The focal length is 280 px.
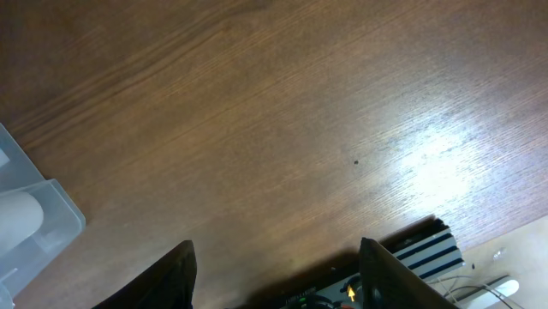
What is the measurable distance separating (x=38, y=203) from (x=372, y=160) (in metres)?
0.390

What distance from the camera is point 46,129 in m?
0.322

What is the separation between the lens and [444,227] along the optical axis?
33.8 cm

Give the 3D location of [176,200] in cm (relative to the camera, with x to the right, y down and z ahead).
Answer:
(-11.7, 5.8, 34.4)

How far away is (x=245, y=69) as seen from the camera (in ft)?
1.007

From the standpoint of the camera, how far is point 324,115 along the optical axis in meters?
0.319

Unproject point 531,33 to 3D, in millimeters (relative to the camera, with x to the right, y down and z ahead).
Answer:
(280, -129, 297)

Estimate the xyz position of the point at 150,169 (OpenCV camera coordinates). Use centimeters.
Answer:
(-14.6, 1.9, 33.4)

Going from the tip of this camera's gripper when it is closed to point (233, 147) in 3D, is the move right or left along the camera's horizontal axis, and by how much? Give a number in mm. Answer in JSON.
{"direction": "left", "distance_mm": 45}

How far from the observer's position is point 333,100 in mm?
315

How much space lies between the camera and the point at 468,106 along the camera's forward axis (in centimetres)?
31.6

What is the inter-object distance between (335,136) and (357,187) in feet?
0.230

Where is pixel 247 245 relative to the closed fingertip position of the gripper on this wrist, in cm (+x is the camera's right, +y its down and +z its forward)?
(-3.2, 8.5, 26.5)

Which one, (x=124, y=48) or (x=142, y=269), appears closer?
(x=124, y=48)

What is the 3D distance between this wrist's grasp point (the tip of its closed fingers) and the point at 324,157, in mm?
246

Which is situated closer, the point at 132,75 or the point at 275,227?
the point at 132,75

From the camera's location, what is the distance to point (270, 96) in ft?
1.029

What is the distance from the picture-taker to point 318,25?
0.296 m

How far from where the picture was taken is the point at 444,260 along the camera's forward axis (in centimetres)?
34.8

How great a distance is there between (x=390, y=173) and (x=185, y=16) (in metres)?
0.294

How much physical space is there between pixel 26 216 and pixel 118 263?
121mm

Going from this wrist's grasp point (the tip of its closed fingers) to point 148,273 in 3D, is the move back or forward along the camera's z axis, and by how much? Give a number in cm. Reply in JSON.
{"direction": "back", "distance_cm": 2.5}

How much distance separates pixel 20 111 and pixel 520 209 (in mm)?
615

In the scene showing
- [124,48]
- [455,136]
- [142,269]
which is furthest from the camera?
[142,269]

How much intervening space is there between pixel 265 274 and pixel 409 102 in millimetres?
280

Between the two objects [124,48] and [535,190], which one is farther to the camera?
[535,190]

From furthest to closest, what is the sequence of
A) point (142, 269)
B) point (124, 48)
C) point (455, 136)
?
point (142, 269) > point (455, 136) > point (124, 48)
